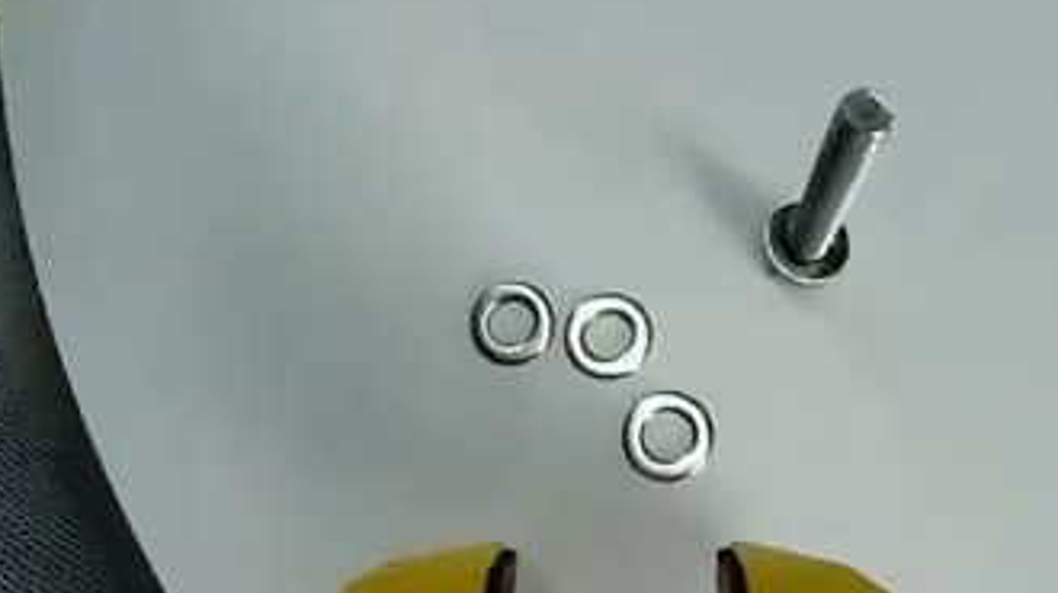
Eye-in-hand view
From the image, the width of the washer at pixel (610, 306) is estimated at 1.9 cm.
